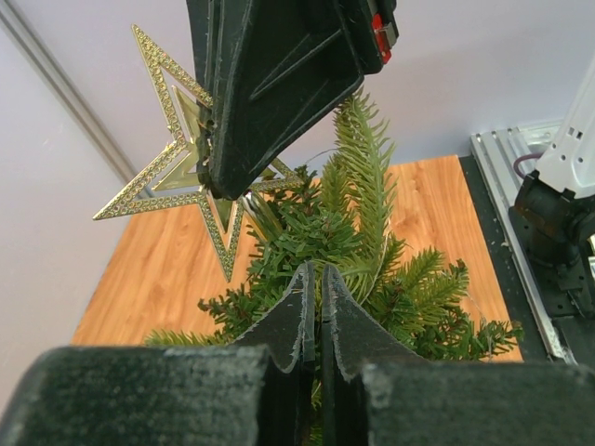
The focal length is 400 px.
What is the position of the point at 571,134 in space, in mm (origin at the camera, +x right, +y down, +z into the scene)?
(302, -98, 423)

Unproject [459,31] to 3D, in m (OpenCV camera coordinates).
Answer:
(0.269, -0.318, 0.647)

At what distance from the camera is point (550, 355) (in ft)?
1.547

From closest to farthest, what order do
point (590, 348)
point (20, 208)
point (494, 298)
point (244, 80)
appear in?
point (244, 80)
point (590, 348)
point (494, 298)
point (20, 208)

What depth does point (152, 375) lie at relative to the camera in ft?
0.111

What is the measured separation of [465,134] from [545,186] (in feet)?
1.136

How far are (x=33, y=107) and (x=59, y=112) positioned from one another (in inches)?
2.20

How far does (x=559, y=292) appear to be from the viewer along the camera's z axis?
20.05 inches

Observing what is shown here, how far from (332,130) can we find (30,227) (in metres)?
0.557

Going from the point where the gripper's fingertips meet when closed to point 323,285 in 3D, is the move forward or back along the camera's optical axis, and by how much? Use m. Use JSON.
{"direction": "back", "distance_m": 0.028}

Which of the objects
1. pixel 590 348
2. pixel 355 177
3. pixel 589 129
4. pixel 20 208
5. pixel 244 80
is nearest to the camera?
pixel 244 80

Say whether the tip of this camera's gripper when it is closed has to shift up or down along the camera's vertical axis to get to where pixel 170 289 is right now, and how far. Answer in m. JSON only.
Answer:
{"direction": "down", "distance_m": 0.099}

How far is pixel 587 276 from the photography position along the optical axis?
506 millimetres

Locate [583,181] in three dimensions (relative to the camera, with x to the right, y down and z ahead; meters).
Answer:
(0.319, -0.046, 0.425)

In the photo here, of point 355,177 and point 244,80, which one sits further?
point 355,177

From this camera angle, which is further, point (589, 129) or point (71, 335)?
point (71, 335)

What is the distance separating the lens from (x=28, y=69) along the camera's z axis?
0.711 m

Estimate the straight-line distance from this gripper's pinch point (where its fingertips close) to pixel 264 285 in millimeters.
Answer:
26

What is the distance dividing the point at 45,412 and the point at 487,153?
813mm

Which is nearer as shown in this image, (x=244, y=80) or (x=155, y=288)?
(x=244, y=80)

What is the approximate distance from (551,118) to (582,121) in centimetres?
40.1

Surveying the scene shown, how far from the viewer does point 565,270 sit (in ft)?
1.704

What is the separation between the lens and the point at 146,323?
2.256 ft

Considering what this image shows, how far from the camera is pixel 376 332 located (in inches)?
3.41

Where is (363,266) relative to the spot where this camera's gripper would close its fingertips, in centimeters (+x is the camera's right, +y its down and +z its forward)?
(1.9, -0.1, 1.2)

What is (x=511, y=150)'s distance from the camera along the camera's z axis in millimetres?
723

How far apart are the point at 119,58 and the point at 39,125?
0.593 feet
